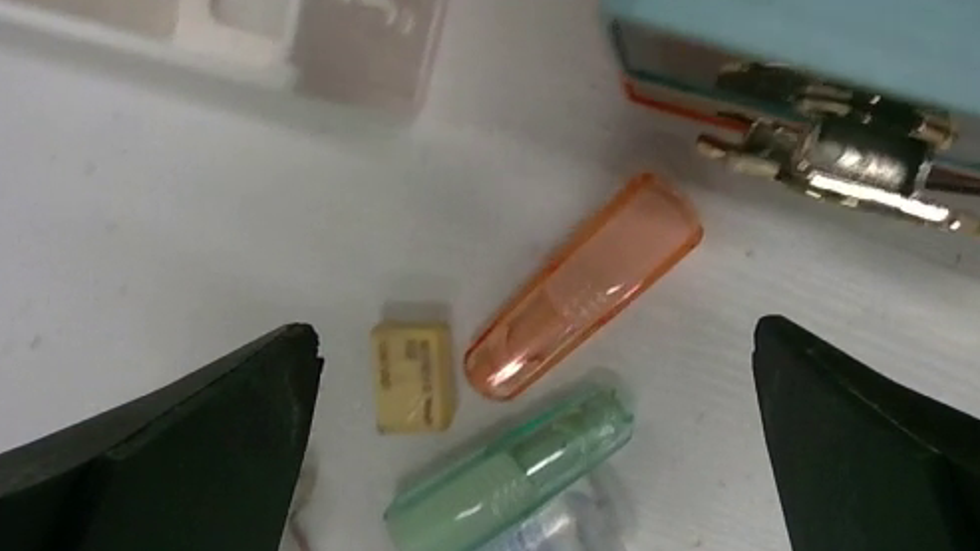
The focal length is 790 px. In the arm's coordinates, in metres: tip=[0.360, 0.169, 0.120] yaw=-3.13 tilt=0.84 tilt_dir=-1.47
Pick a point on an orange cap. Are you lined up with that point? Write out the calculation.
Orange cap: pixel (645, 229)
Spot straight below the gripper: (574, 290)
Offset right in the picture ~ 0.021 m
Offset up in the picture ~ 0.018 m
Picture right, in the arm's axes = (cos(yaw), sin(yaw)) = (cos(-3.13), sin(-3.13)) = (-1.000, -0.012)
Picture up, in the arm's axes = (-sin(yaw), cos(yaw)) = (0.012, -1.000)
Move = offset right * picture right + offset up * picture up = 0.021 * (-1.000, -0.012) + 0.018 * (0.012, -1.000) = (-0.021, -0.018) m
New position = tip + move = (0.360, 0.169) + (-0.021, -0.018) = (0.339, 0.151) m
Distance to move = sqrt((-0.021)**2 + (-0.018)**2) = 0.028 m
Lined up (within 0.02 m)? 0.028 >= 0.02, so no
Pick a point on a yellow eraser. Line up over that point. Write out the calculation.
Yellow eraser: pixel (414, 378)
Spot straight below the gripper: (574, 290)
Offset right in the picture ~ -0.048 m
Offset up in the picture ~ -0.026 m
Picture right, in the arm's axes = (cos(yaw), sin(yaw)) = (cos(-3.13), sin(-3.13)) = (-1.000, -0.012)
Picture up, in the arm's axes = (-sin(yaw), cos(yaw)) = (0.012, -1.000)
Move = offset right * picture right + offset up * picture up = -0.048 * (-1.000, -0.012) + (-0.026) * (0.012, -1.000) = (0.048, 0.027) m
New position = tip + move = (0.360, 0.169) + (0.048, 0.027) = (0.408, 0.196) m
Distance to move = sqrt(0.048**2 + 0.027**2) = 0.055 m
Lined up before the move (within 0.02 m)? 0.055 >= 0.02, so no
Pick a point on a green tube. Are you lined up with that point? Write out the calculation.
Green tube: pixel (482, 496)
Spot straight below the gripper: (574, 290)
Offset right in the picture ~ -0.029 m
Offset up in the picture ~ -0.063 m
Picture right, in the arm's axes = (cos(yaw), sin(yaw)) = (cos(-3.13), sin(-3.13)) = (-1.000, -0.012)
Picture up, in the arm's axes = (-sin(yaw), cos(yaw)) = (0.012, -1.000)
Move = offset right * picture right + offset up * picture up = -0.029 * (-1.000, -0.012) + (-0.063) * (0.012, -1.000) = (0.028, 0.063) m
New position = tip + move = (0.360, 0.169) + (0.028, 0.063) = (0.388, 0.232) m
Distance to move = sqrt(0.028**2 + 0.063**2) = 0.069 m
Lined up (within 0.02 m)? 0.069 >= 0.02, so no
